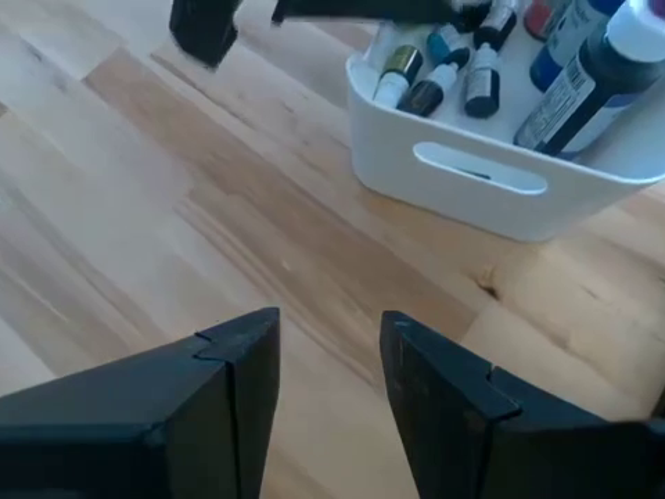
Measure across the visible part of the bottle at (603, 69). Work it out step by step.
Actual size ~ 3.1 cm
Edges: (582, 48), (634, 100)
Size in pixels = sqrt((634 - 582)**2 + (100 - 48)**2) = 74 px
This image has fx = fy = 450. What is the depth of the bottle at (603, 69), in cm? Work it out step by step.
Depth = focal length * actual size / size in pixels = 450 * 3.1 / 74 = 18.9 cm
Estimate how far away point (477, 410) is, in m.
0.061
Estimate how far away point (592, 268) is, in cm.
24.1
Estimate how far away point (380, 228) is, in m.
0.254
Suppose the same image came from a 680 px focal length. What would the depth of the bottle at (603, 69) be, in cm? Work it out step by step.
Depth = focal length * actual size / size in pixels = 680 * 3.1 / 74 = 28.5 cm
